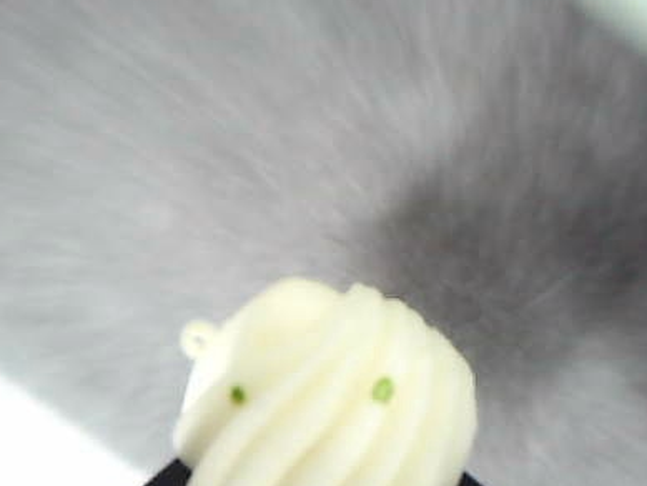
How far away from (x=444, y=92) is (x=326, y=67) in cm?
2.7

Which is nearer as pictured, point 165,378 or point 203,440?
point 203,440

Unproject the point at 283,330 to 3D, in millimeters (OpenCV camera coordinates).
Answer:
(-6, 13, 107)

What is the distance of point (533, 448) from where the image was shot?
0.18 m

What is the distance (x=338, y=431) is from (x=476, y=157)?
0.09 m

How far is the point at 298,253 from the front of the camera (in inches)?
7.13

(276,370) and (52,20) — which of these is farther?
(52,20)

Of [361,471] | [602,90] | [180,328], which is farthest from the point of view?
[180,328]

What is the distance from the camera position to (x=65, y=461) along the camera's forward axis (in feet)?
0.66

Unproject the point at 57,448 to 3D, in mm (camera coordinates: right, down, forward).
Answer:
(-72, 56, 199)

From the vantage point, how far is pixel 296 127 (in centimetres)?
17.5

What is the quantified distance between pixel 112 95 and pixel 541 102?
0.10 m

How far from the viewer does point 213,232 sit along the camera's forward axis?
18.3 cm

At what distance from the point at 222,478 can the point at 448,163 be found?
9.8 cm

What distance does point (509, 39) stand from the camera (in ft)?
0.54

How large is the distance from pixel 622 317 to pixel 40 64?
0.15 meters

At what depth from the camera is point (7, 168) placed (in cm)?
18.6

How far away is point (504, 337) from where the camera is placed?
179 millimetres

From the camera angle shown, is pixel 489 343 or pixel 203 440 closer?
pixel 203 440

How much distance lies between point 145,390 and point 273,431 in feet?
0.34

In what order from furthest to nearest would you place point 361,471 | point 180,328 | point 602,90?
point 180,328, point 602,90, point 361,471

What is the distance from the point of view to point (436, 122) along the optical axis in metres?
0.17

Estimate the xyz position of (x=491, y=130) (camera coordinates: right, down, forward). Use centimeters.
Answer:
(3.7, -2.5, 17.0)
